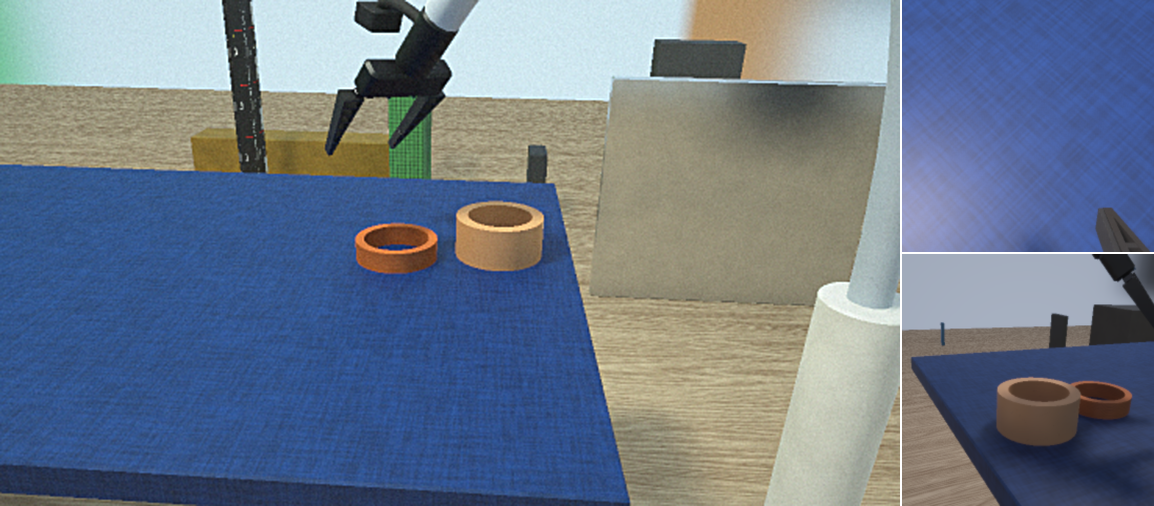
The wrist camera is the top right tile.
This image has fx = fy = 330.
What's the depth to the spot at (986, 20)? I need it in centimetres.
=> 30.4 cm
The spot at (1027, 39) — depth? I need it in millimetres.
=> 295 mm
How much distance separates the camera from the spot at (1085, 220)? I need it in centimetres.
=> 23.8 cm
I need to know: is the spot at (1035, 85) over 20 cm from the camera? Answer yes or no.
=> yes
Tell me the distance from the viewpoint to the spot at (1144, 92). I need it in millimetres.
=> 273 mm
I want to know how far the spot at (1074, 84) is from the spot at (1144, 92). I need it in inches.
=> 2.3 in
